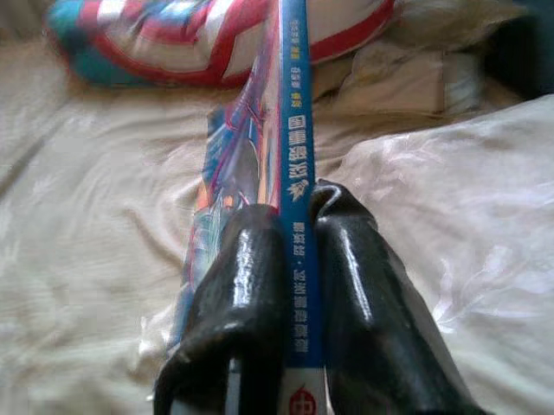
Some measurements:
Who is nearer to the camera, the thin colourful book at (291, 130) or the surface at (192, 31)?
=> thin colourful book at (291, 130)
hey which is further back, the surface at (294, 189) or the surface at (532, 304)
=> surface at (532, 304)
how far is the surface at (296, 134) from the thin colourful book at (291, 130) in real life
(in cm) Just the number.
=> 0.2
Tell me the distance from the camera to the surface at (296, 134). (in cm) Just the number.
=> 9.4
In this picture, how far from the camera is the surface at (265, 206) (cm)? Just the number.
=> 8.2
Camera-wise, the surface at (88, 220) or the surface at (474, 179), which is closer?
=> surface at (474, 179)
